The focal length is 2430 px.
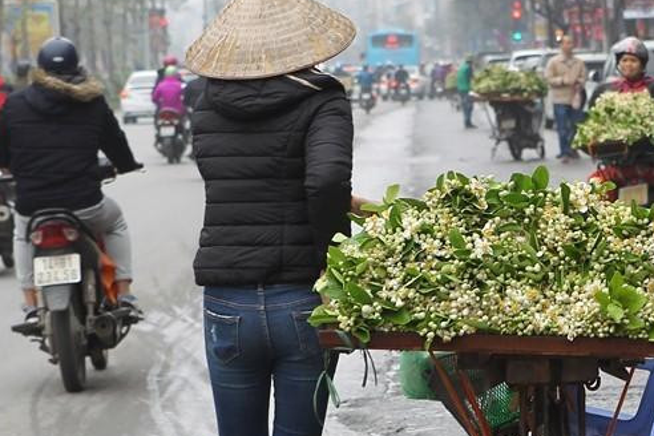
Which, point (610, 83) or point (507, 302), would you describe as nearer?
point (507, 302)

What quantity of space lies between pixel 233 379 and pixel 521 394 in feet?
2.68

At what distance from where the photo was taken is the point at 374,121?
213 ft

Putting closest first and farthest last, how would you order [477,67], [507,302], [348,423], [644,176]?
[507,302], [348,423], [644,176], [477,67]

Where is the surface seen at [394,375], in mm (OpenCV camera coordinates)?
(342, 804, 12432)

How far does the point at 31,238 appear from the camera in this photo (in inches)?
469

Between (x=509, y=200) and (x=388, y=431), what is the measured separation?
4.47 m

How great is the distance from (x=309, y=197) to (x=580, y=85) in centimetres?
2706

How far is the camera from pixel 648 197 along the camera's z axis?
14384mm

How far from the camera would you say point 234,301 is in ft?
20.8

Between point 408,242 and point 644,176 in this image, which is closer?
point 408,242

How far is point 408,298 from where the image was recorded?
5711mm

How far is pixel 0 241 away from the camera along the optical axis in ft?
62.9

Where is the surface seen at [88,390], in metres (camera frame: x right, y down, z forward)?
(-1.18, 0.85, 12.15)

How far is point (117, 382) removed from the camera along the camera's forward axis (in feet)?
40.6

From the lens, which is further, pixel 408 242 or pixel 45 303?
pixel 45 303

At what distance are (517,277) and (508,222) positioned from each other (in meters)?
0.22

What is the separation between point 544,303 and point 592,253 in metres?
0.23

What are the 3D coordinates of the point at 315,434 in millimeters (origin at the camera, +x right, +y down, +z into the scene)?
(-29, 566, 6394)

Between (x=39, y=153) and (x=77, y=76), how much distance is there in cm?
49

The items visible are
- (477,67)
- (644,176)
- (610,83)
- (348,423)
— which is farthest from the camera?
(477,67)

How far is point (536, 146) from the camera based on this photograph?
36380 mm

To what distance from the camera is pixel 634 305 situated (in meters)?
5.62
